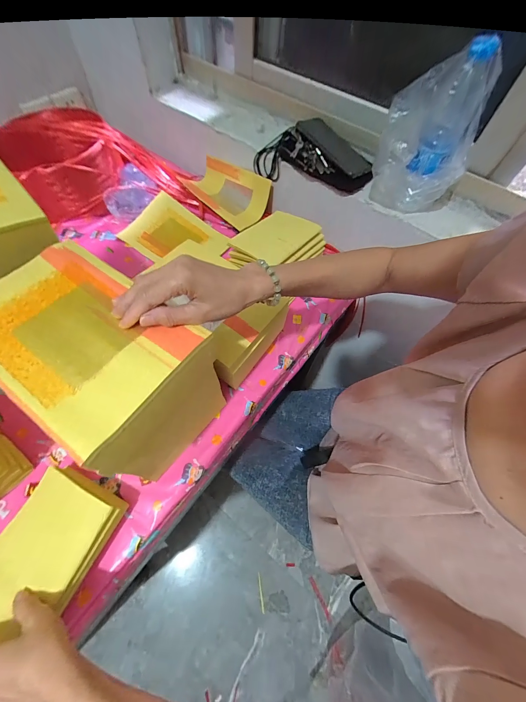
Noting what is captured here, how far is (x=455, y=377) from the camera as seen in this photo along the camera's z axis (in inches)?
8.82

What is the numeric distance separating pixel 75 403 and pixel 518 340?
36.5cm

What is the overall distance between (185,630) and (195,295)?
3.775 feet

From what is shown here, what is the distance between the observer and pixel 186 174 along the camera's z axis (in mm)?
776

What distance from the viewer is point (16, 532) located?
351 millimetres

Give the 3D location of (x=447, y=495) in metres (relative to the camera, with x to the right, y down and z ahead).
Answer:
(0.127, 0.099, 0.187)

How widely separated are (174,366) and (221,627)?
3.599ft

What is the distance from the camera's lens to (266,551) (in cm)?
100.1

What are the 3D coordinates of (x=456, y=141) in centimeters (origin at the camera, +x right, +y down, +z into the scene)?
(30.6, -33.1, 43.2)

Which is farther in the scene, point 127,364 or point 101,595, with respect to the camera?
point 101,595

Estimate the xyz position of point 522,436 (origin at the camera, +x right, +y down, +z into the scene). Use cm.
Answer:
(14.7, 4.8, 15.4)

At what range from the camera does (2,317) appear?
0.937 feet

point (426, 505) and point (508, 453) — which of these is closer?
point (508, 453)

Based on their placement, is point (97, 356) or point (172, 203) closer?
point (97, 356)

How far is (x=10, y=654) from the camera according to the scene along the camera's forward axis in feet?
0.821

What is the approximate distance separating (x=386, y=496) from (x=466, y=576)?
0.208 ft

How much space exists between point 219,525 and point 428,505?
1.024m

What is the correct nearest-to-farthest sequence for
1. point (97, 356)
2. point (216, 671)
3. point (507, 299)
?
point (507, 299), point (97, 356), point (216, 671)

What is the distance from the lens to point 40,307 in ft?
0.973

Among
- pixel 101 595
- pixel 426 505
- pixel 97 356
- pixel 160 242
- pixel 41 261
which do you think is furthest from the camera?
pixel 160 242

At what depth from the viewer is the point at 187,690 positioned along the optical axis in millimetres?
812

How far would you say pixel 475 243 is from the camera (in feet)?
0.891
